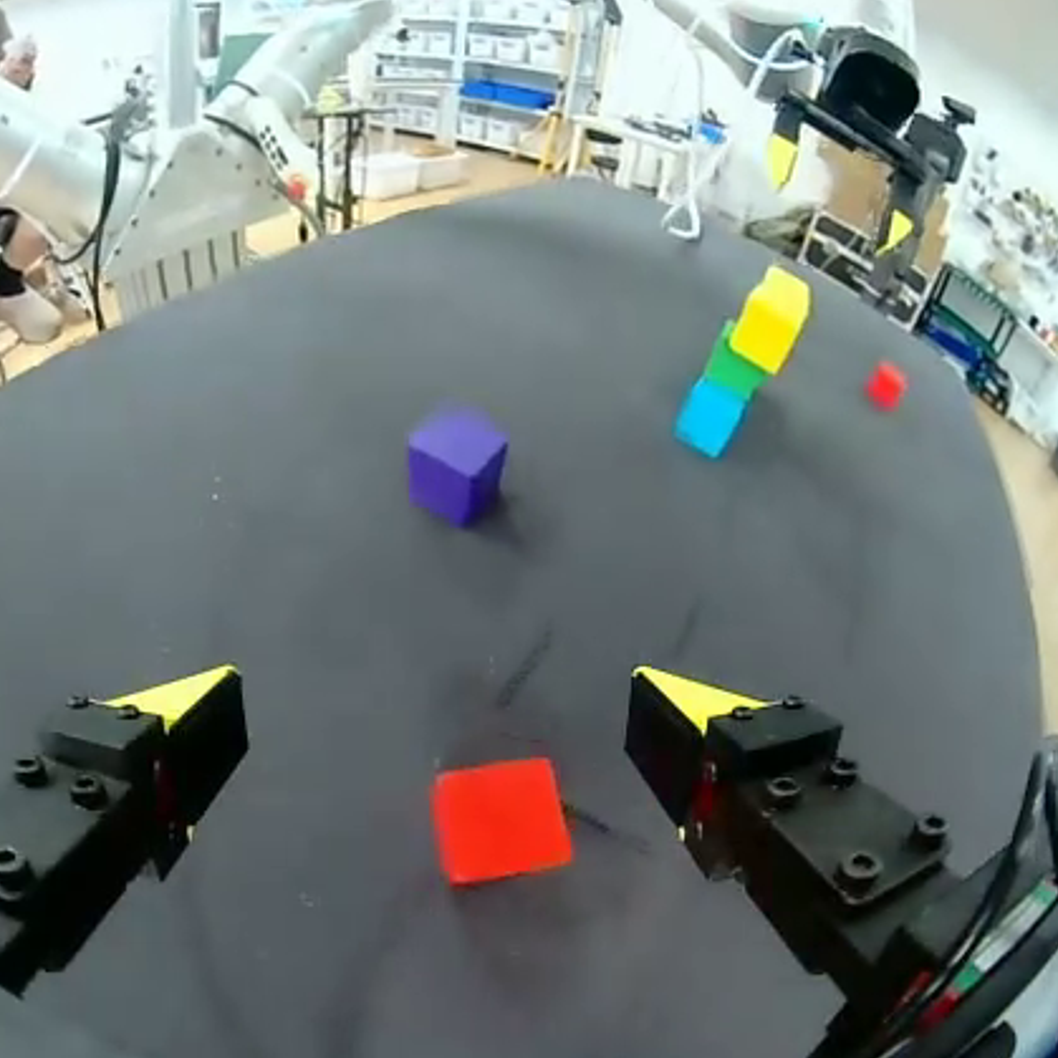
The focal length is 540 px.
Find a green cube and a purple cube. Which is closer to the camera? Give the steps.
Green cube: pixel (728, 369), depth ≈ 25.6 cm
Purple cube: pixel (458, 450), depth ≈ 20.3 cm
Depths: 20.3 < 25.6
Closer to the camera: purple cube
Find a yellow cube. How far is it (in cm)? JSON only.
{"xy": [768, 329], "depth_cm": 22.3}
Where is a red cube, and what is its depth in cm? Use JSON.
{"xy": [498, 811], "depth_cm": 11.4}
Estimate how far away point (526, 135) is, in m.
3.98
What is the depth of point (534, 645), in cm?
18.3
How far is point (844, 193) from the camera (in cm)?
263.0
